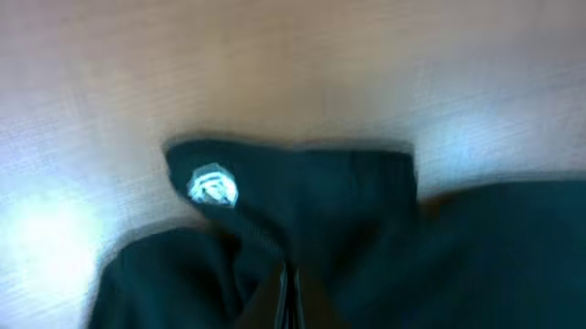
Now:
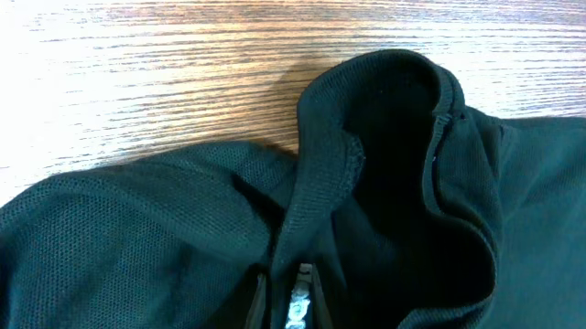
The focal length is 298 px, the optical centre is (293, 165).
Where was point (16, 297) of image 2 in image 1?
out of view
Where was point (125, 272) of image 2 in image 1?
out of view
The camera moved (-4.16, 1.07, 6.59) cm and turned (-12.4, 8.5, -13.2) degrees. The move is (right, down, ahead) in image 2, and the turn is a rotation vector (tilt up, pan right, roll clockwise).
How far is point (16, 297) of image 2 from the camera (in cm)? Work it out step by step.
Same point in image 1: out of view, so can't triangulate
Depth ≈ 8.3 cm
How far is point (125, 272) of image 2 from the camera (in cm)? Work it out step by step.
Same point in image 1: out of view, so can't triangulate
Depth ≈ 9.0 cm
